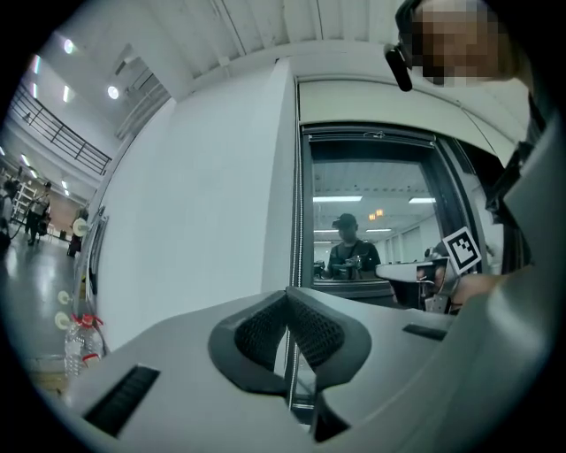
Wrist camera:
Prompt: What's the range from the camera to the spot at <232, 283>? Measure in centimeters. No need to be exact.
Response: 21 cm

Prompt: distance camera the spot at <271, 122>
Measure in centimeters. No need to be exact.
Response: 31 cm

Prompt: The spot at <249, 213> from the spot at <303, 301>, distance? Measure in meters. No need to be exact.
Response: 0.19 m

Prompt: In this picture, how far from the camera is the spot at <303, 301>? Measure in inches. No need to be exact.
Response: 3 in

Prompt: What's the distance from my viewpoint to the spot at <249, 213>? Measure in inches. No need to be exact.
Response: 9 in

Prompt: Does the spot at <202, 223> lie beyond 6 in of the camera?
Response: Yes

